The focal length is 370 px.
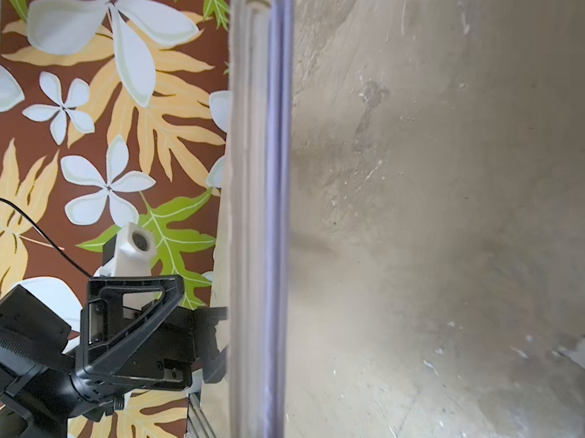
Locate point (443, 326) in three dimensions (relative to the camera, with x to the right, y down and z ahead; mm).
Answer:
(99, 68, 252)

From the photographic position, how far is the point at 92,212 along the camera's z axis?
0.578m

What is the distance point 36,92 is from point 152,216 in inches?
9.49

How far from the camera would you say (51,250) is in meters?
0.548

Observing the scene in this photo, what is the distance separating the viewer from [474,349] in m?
0.233

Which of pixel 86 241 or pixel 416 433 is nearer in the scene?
pixel 416 433

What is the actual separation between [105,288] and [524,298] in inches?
10.23

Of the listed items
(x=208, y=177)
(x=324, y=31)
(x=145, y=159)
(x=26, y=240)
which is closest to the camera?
(x=324, y=31)

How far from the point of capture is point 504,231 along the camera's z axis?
0.749 ft

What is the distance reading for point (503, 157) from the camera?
0.235m

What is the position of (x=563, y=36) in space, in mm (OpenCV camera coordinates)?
(138, -86, 218)

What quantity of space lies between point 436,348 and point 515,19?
191mm

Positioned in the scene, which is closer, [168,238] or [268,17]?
[268,17]

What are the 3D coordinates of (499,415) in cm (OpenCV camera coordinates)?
(11.7, 10.6, 21.6)

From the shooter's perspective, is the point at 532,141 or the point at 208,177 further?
the point at 208,177

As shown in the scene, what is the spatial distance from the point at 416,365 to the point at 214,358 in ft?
0.545

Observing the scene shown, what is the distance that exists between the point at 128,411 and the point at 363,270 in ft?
1.815

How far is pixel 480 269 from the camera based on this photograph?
0.236 metres

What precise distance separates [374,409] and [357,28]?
1.016ft

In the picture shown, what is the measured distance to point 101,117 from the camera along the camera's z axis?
58.1 centimetres

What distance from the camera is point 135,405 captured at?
24.76 inches

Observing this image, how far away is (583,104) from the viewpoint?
206mm

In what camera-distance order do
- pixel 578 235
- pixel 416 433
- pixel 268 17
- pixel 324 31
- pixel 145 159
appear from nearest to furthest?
pixel 268 17 < pixel 578 235 < pixel 416 433 < pixel 324 31 < pixel 145 159
